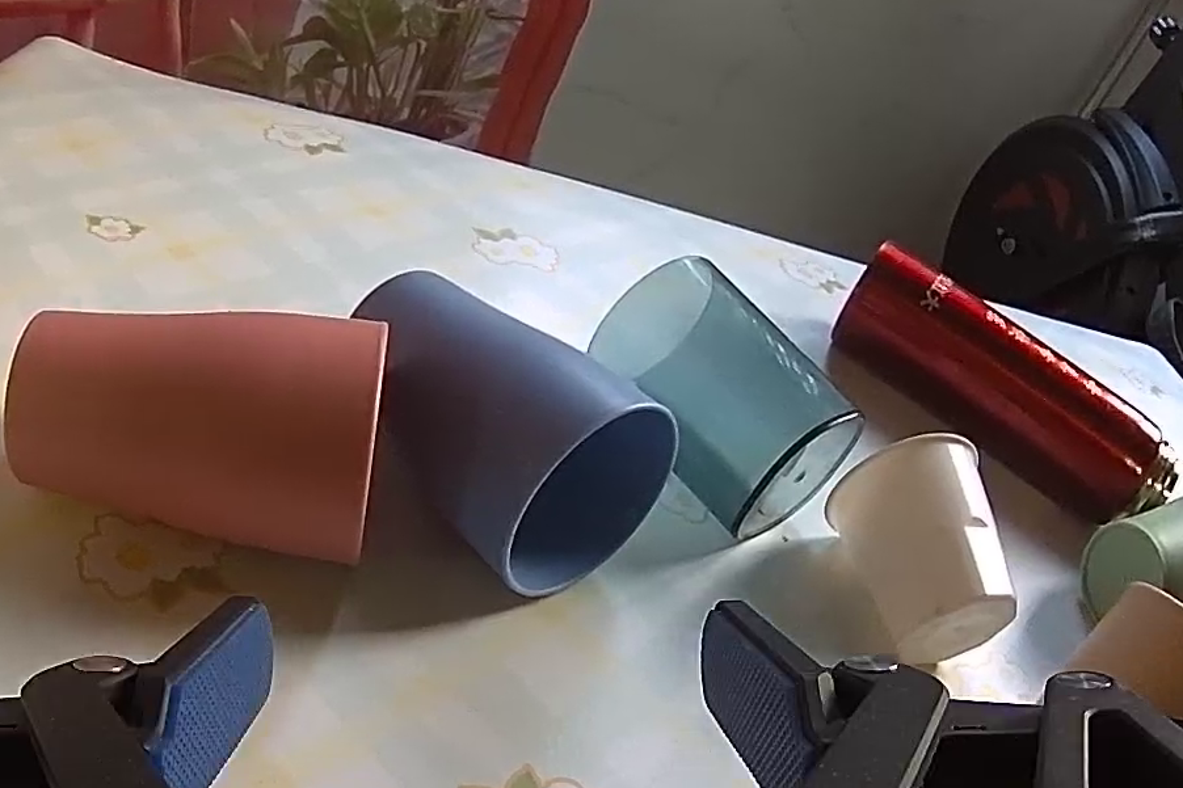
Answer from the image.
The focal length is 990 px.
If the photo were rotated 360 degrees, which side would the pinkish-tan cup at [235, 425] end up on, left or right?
Left.
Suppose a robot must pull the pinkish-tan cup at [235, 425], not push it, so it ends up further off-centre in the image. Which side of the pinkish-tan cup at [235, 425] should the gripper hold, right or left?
Left.
